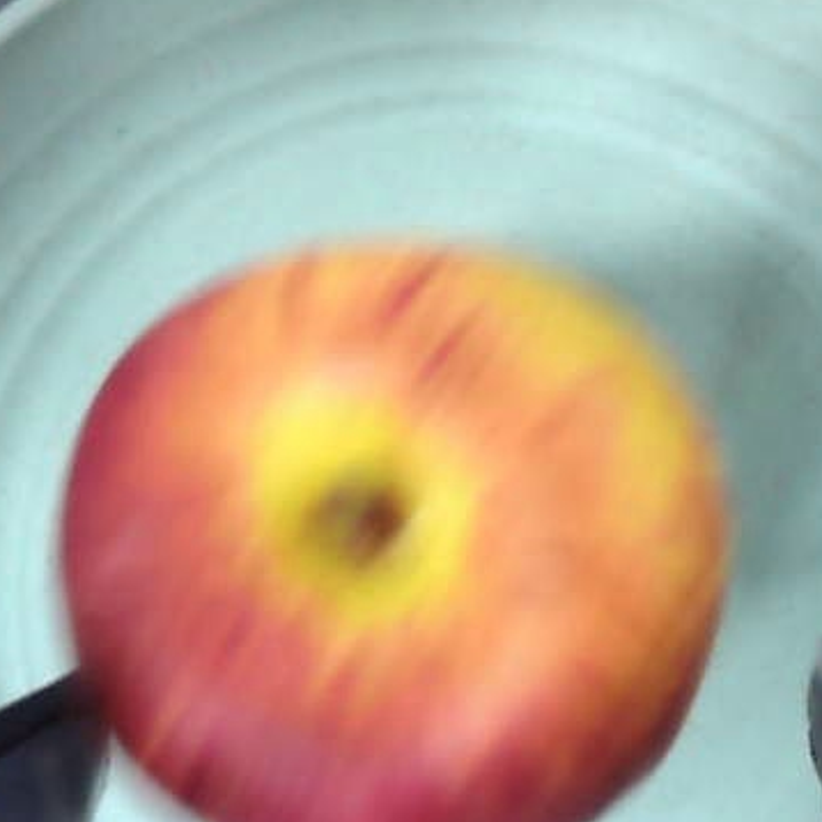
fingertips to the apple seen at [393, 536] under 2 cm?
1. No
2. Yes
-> 1
